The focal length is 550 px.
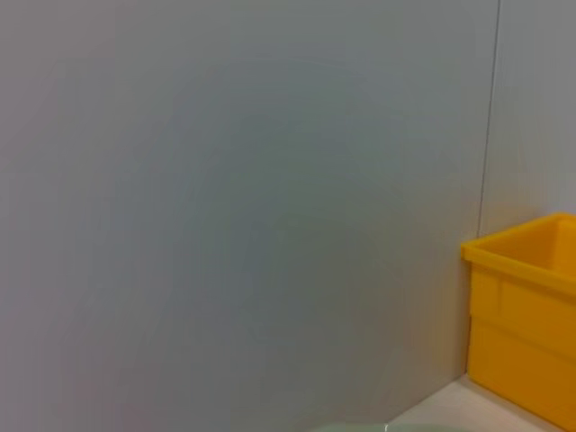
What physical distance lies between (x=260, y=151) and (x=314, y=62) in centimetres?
5.6

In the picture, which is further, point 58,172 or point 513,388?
point 513,388

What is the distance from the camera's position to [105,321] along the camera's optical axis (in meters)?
0.246

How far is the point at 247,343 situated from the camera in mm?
304

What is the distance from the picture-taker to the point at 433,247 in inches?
15.70

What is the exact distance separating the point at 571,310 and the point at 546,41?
0.213 meters

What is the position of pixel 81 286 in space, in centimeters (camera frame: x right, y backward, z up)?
(-8.5, -23.5, -2.9)

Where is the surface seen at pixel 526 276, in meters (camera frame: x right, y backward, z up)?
(0.169, -0.381, -0.041)

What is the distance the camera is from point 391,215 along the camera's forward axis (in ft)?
1.181

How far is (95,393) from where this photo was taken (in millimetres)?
251

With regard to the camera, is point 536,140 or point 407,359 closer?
point 407,359

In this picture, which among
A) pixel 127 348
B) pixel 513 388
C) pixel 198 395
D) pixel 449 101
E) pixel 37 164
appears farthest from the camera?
pixel 513 388

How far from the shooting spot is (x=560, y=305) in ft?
1.210

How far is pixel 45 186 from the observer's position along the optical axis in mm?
217

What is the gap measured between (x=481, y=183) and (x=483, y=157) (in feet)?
0.063

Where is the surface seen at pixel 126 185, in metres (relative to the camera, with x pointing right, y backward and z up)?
(-0.067, -0.238, 0.014)

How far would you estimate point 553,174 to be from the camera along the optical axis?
1.615 ft

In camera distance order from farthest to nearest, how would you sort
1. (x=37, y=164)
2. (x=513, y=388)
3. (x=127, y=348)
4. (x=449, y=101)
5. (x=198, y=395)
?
(x=513, y=388)
(x=449, y=101)
(x=198, y=395)
(x=127, y=348)
(x=37, y=164)

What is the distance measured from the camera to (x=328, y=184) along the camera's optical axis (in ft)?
1.039

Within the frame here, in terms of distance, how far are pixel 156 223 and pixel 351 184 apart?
0.128m

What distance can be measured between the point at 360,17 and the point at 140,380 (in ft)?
0.727

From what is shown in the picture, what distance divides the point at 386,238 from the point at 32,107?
0.757ft
